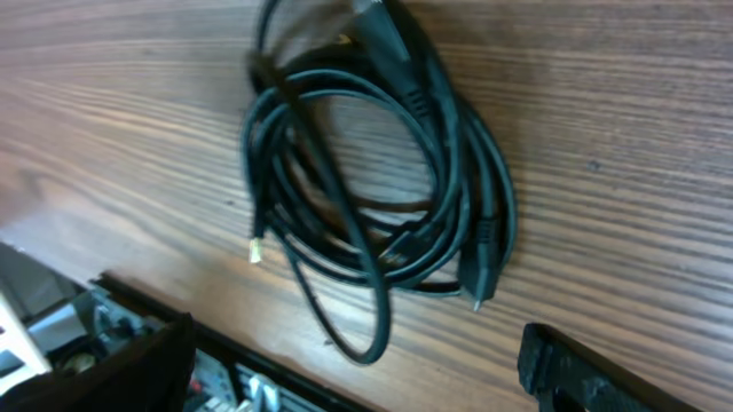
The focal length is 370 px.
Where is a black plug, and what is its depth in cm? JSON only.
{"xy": [479, 251], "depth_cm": 16.2}
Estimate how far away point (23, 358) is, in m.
1.823
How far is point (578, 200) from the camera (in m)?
0.150
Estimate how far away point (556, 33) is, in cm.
12.9
